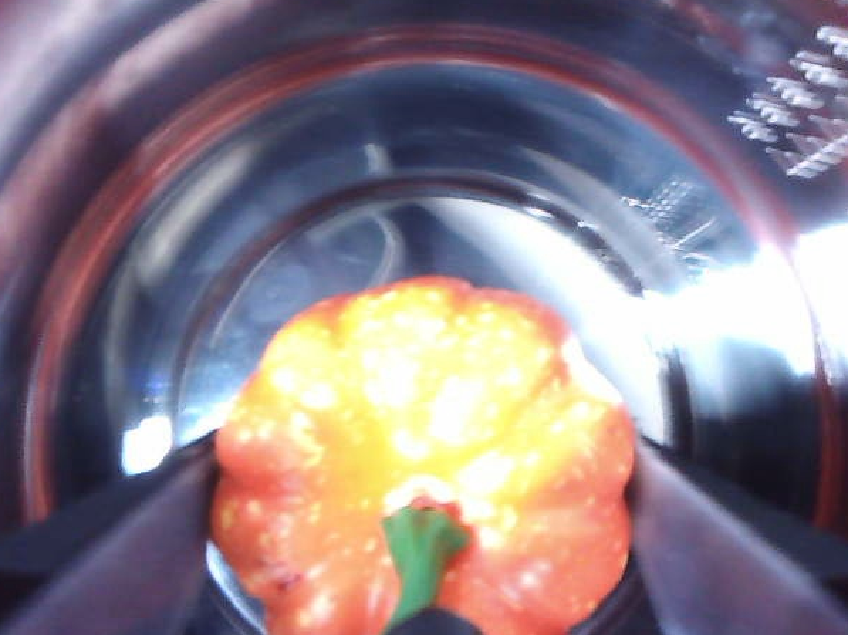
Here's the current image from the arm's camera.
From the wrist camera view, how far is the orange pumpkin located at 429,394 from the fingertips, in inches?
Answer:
1.3
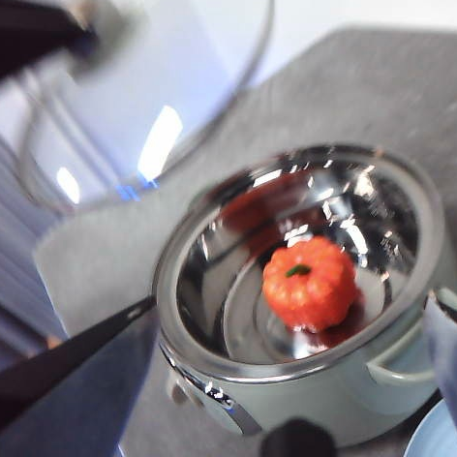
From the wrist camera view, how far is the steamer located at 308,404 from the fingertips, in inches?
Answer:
6.6
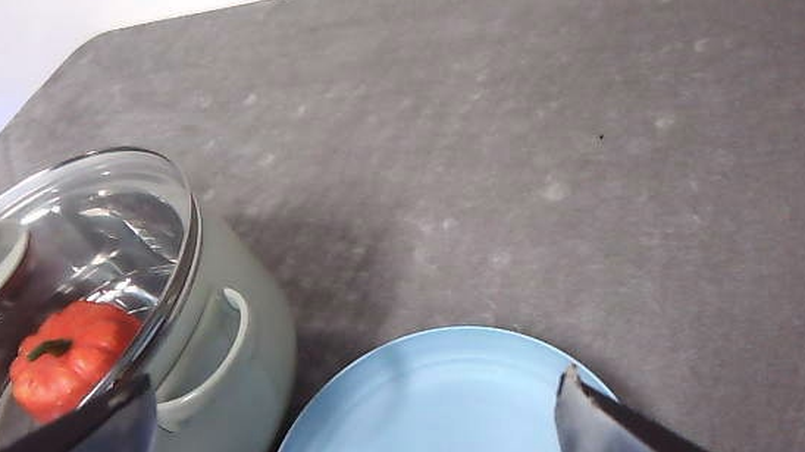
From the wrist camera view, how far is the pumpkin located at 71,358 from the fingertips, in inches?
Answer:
11.4
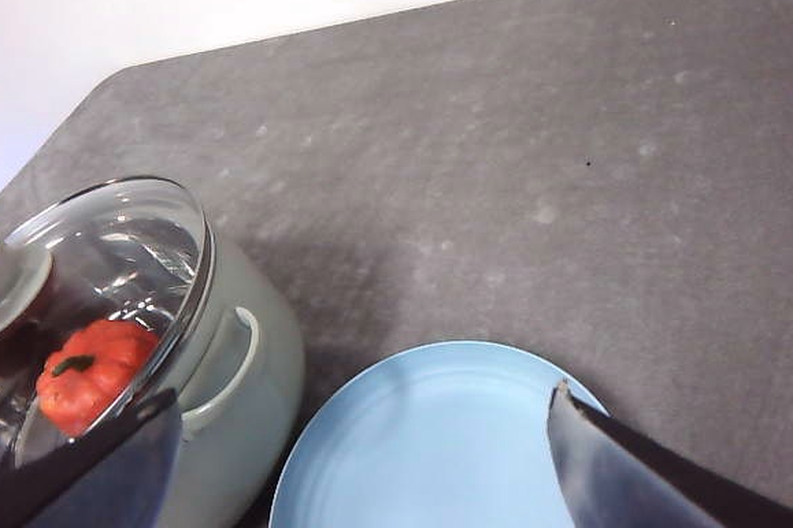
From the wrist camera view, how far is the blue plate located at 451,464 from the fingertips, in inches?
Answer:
9.6
